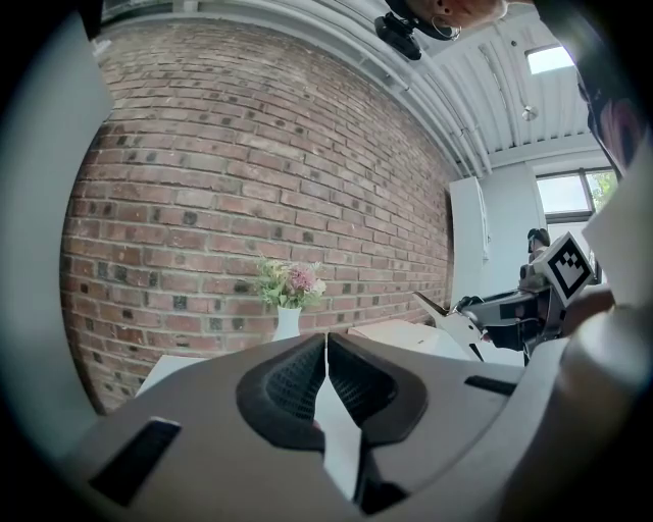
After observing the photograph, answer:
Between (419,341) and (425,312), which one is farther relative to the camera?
(425,312)

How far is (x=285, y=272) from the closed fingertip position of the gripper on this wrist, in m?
0.267

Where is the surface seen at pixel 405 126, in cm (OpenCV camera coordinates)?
(64.4, -108.1, 94.0)

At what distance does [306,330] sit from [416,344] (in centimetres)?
40.4

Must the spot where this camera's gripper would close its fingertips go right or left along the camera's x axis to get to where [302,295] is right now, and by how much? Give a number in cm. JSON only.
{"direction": "left", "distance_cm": 6.5}

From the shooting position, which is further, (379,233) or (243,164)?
(379,233)

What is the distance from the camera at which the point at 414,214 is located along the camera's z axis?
0.900 meters

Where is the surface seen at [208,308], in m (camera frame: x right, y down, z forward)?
(-0.342, 0.143, 0.375)

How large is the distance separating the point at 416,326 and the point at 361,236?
1.687ft

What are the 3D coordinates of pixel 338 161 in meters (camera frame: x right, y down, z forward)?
(0.052, -0.424, 0.599)

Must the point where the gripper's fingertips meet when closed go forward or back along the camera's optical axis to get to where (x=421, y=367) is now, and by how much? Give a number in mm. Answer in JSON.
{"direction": "back", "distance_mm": 58}

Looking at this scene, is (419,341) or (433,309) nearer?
(433,309)

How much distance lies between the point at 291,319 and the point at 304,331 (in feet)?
0.645

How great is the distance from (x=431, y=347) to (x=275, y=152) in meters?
0.949

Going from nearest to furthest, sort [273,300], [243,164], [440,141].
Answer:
[273,300]
[243,164]
[440,141]

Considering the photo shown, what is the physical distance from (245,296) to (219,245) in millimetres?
169

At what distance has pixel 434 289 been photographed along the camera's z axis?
1.059 metres

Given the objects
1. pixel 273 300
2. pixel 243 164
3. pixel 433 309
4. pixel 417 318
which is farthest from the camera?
pixel 417 318

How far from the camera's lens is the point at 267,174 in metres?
0.457

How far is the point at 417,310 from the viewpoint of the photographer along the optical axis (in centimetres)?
92.3

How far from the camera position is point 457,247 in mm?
1113

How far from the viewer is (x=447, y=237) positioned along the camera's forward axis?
1.221 m

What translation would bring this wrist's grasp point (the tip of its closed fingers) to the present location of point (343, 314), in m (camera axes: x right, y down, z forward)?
(0.062, 0.173, 0.500)

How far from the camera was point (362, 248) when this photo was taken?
2.171 feet

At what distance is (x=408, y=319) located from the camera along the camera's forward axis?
2.847 ft

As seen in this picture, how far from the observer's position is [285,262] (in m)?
0.493

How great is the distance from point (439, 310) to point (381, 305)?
555 millimetres
